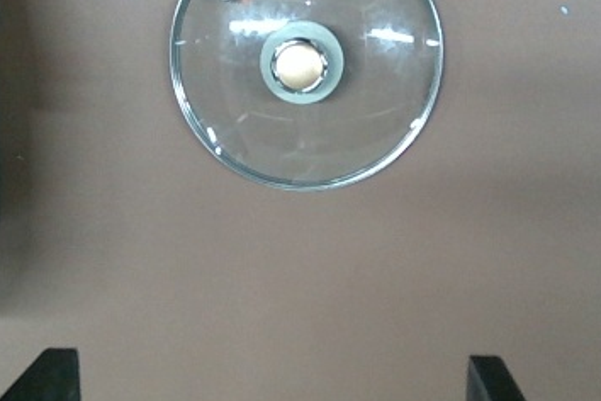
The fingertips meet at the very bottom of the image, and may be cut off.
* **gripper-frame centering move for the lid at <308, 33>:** Right by 0.1 in, then up by 4.6 in.
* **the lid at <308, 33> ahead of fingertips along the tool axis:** 15.3 in.
